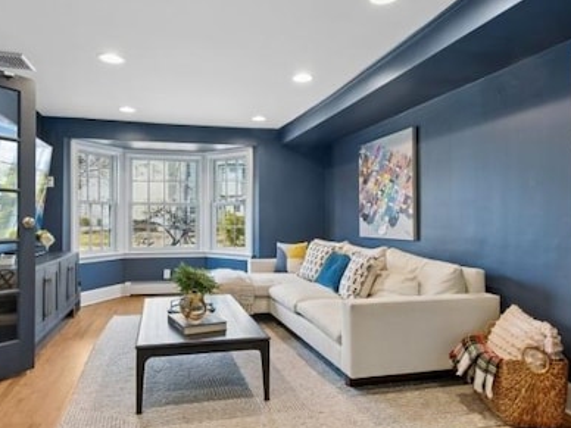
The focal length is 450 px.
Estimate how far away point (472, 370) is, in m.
2.557
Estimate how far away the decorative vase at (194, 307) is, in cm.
295.1
